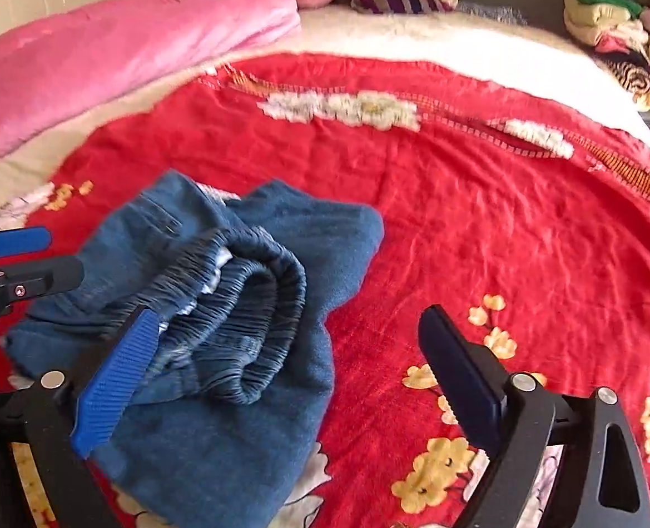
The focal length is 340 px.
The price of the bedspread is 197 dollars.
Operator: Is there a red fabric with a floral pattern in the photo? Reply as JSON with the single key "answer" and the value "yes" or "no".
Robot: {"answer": "yes"}
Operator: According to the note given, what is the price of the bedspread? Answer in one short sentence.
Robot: The bedspread's price is 197 dollars.
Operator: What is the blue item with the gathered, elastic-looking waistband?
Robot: It is a denim garment.
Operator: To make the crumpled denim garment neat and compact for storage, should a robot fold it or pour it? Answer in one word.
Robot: Fold
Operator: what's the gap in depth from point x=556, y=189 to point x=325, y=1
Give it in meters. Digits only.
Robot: 0.864
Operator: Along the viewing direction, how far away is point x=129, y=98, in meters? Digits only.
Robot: 0.528
